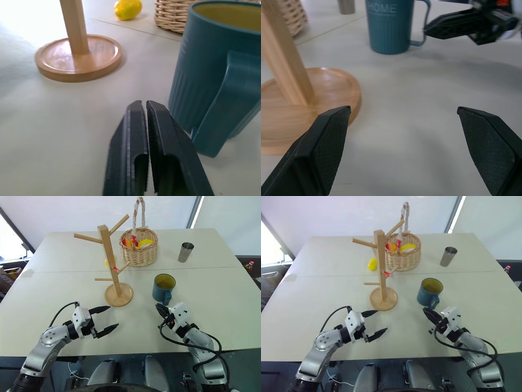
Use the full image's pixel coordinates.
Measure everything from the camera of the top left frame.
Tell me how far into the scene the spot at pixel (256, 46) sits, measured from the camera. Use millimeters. Looks like 86 mm.
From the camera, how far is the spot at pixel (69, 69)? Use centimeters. Around 21.1 cm.
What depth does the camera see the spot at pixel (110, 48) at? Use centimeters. The camera is 25.8 cm from the spot at pixel (110, 48).
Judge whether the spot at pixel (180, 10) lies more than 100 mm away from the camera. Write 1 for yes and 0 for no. 1
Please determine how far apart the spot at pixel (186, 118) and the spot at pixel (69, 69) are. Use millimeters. About 157 mm, straight-line.
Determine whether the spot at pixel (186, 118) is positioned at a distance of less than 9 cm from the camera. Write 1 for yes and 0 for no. 0
